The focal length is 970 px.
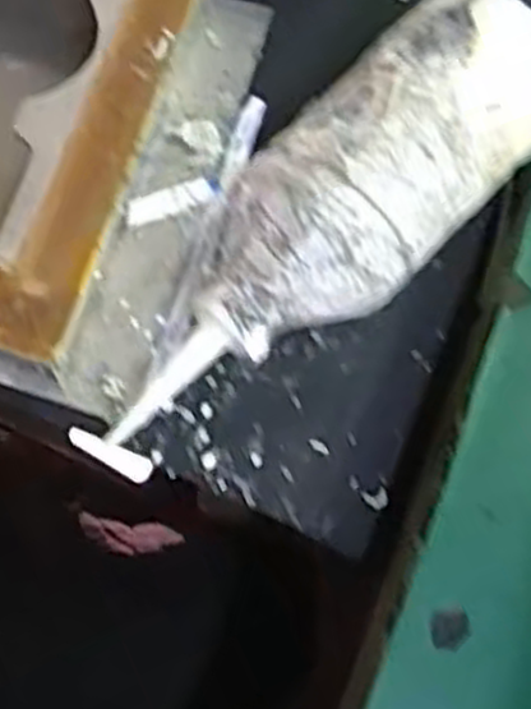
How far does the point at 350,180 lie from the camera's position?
34.9 cm

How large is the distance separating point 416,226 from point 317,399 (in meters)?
0.08

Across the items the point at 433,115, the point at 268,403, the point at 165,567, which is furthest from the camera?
the point at 165,567

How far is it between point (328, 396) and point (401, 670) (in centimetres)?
10.1

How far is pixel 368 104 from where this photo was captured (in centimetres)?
35.6

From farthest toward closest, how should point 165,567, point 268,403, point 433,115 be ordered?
point 165,567 > point 268,403 > point 433,115

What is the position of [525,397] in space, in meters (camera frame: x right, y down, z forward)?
(0.095, 0.015, 0.380)

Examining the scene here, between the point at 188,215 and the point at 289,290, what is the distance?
0.08 m

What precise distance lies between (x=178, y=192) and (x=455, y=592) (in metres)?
0.19

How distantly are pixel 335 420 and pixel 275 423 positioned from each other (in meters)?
0.03

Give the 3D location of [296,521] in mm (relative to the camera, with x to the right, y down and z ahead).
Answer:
(11, 63, 389)

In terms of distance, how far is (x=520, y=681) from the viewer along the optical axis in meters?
0.35

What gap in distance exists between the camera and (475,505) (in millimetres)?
371

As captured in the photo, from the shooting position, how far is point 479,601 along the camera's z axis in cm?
36.2

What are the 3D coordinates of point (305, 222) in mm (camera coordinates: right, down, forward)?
(14, -47, 346)

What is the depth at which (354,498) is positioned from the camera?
0.40m

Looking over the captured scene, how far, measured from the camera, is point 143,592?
0.56 meters

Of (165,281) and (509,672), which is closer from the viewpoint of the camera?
(509,672)

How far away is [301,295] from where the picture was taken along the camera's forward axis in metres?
0.35

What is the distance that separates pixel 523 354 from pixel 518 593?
8.5 cm

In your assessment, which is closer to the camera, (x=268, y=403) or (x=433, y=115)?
(x=433, y=115)

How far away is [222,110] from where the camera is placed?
42.4cm
